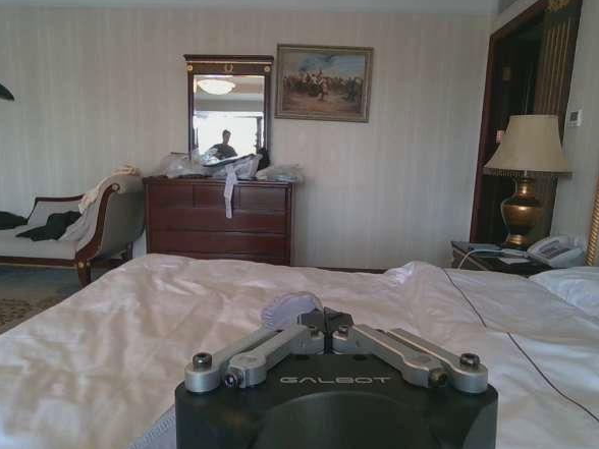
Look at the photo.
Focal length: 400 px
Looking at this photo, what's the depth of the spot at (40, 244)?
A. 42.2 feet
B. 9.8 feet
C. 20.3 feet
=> B
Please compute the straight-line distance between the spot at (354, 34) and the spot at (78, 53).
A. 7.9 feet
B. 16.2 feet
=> A
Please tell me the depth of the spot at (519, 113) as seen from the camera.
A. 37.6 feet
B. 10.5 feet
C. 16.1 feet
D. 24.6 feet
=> B
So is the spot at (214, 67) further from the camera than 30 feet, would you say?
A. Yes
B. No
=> B
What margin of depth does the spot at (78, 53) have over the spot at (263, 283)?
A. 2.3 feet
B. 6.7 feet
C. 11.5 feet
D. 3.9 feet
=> B
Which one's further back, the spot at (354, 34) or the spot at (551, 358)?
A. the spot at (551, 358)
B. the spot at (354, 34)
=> B
